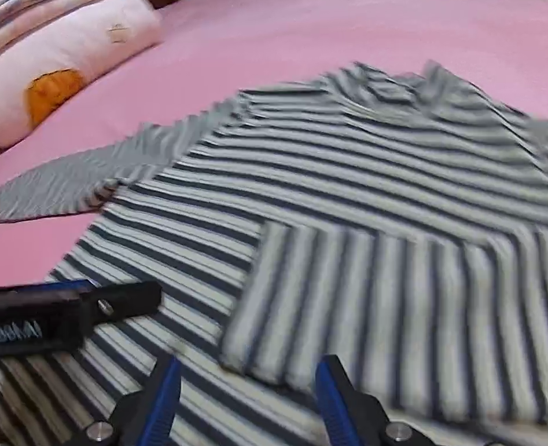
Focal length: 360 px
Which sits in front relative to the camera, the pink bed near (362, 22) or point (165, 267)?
The closer one is point (165, 267).
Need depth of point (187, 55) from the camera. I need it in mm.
Looks like 772 millimetres.
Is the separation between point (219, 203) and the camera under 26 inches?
Yes
